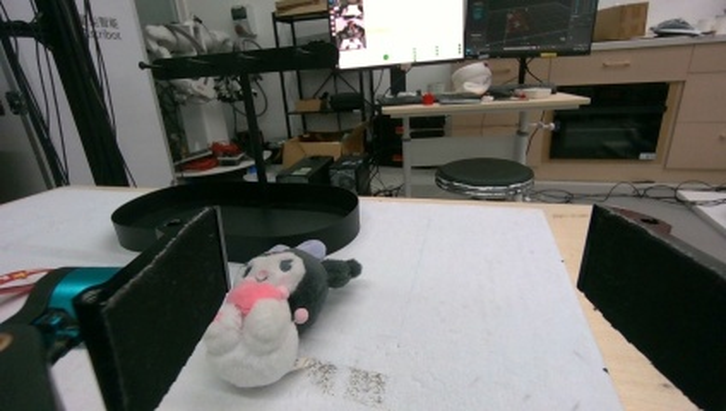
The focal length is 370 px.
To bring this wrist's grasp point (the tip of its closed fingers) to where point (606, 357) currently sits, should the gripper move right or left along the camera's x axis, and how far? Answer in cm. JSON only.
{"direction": "right", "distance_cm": 13.8}

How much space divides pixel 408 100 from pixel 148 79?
5.501ft

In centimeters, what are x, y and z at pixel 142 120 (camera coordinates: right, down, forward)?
(-132.6, -50.6, 222.8)

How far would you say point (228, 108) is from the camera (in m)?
3.36

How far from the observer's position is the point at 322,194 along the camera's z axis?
0.48 metres

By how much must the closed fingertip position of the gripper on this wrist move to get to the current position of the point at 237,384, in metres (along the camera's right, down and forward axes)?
(-0.078, 0.093, 0.092)

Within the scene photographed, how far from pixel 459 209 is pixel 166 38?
285.2 centimetres

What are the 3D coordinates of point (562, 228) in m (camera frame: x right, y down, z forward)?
(0.217, 0.026, 0.404)

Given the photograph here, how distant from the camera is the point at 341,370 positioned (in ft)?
0.74

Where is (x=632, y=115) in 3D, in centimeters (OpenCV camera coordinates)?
(164.9, -54.5, 225.9)

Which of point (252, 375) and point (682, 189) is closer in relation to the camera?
point (252, 375)

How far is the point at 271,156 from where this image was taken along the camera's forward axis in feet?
10.65

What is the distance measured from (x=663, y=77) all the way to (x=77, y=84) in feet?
9.29

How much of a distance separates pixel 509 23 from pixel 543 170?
3.765 ft

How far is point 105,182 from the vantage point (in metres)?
1.37

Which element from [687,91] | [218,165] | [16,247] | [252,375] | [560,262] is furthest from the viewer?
[218,165]

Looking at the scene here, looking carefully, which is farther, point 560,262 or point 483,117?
point 483,117

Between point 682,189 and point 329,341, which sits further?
point 682,189

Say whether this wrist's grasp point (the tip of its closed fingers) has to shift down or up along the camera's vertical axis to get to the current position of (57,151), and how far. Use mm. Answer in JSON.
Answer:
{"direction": "up", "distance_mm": 180}

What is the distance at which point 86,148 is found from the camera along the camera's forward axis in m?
1.33

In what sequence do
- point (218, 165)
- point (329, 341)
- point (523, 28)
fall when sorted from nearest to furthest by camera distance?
point (329, 341)
point (523, 28)
point (218, 165)

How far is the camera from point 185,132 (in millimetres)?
2943

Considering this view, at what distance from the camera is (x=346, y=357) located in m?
0.23

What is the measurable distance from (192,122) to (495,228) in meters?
2.98

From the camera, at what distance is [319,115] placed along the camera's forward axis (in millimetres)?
3389

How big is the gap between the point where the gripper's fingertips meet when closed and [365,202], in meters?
0.38

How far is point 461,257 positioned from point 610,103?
248.3cm
